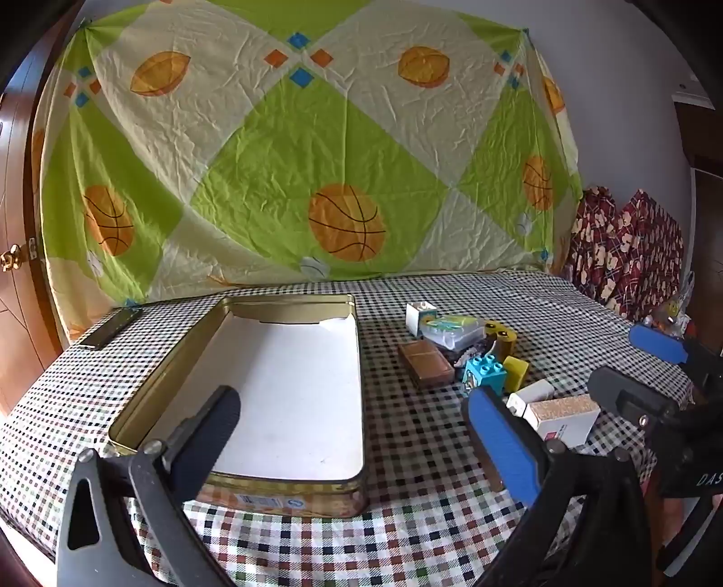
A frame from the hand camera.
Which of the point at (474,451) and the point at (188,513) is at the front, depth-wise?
Comparing the point at (474,451) and the point at (188,513), the smaller distance from the camera belongs to the point at (188,513).
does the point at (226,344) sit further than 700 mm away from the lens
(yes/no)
no
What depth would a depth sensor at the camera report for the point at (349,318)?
The estimated depth of the point at (349,318) from the camera is 390 mm.
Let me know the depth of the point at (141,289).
In this image, the depth of the point at (141,289) is roughly 454 mm.
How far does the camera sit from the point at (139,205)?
The depth at the point at (139,205) is 400 mm.
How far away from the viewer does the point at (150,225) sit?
The distance from the camera to the point at (150,225) comes out to 426 mm.
